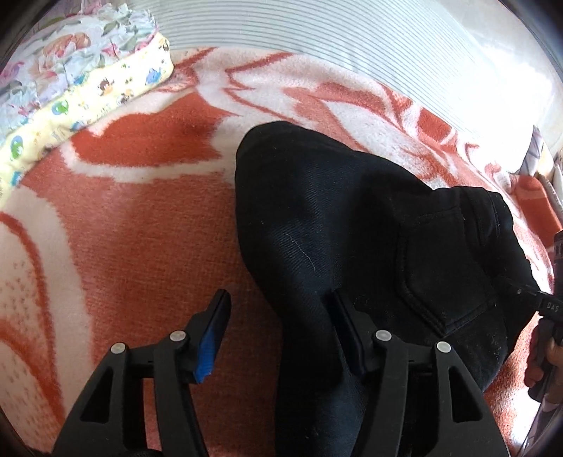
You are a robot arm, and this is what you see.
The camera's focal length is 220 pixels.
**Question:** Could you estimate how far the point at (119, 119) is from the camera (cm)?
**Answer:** around 20.8 centimeters

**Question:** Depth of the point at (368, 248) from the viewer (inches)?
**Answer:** around 5.5 inches

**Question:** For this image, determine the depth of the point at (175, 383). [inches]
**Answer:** around 2.0 inches

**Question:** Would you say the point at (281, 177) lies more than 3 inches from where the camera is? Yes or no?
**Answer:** yes

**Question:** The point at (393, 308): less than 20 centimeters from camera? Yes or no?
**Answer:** yes

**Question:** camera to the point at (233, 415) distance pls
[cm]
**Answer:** around 9.6 centimeters

